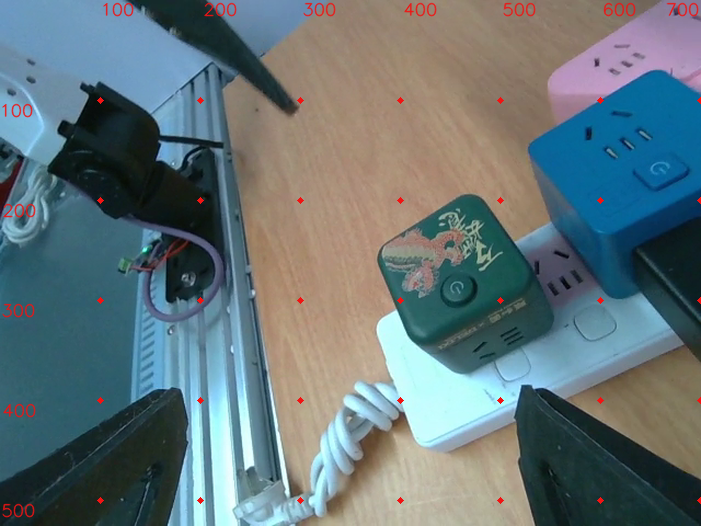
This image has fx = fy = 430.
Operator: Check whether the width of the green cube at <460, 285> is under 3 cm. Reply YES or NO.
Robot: NO.
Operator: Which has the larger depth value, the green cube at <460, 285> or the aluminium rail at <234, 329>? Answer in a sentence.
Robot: The aluminium rail is further away.
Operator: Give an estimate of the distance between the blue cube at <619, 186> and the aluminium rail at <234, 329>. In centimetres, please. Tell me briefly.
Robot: Roughly 29.7 cm.
